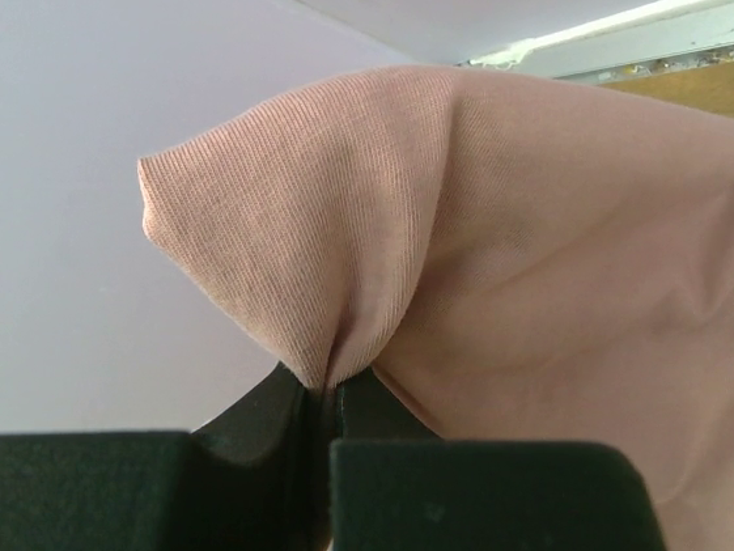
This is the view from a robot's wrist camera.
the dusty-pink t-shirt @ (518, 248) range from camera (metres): 0.149
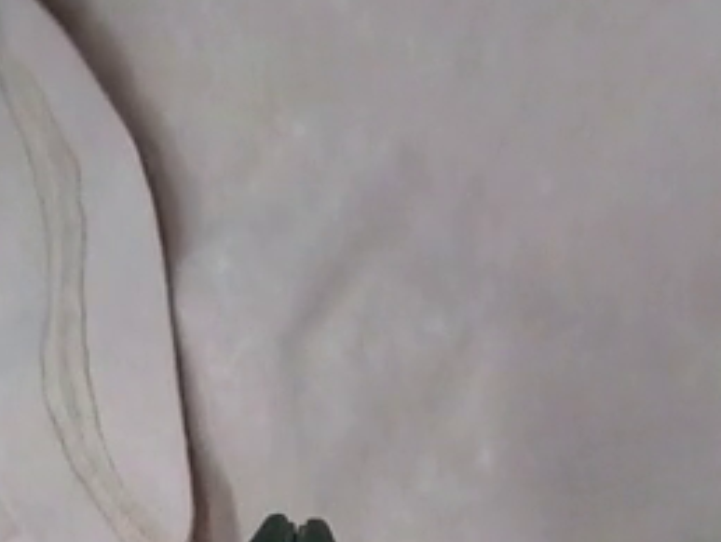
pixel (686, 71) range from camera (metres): 0.217
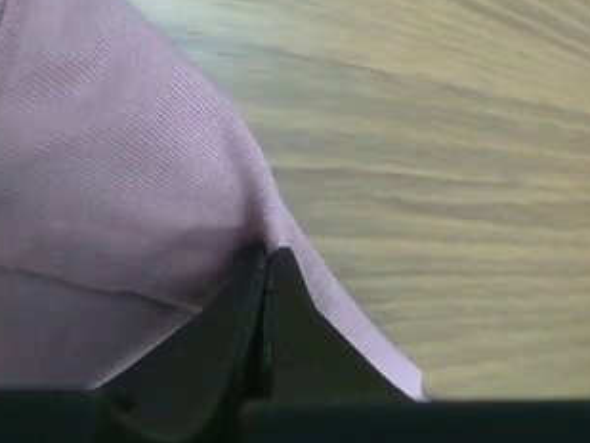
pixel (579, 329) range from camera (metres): 0.255
